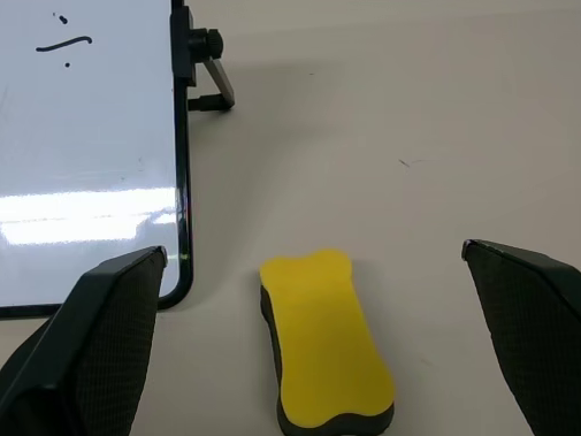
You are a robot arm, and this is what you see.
From this photo, how wide is the eraser? Reply in plain English.
The real width of the eraser is roughly 3.4 centimetres.
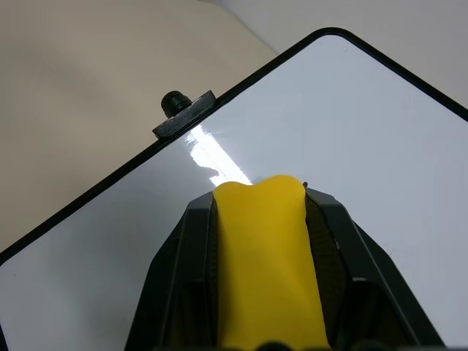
From this photo, how wide is the small side knob? Reply in plain English.
The real width of the small side knob is roughly 1.2 centimetres.
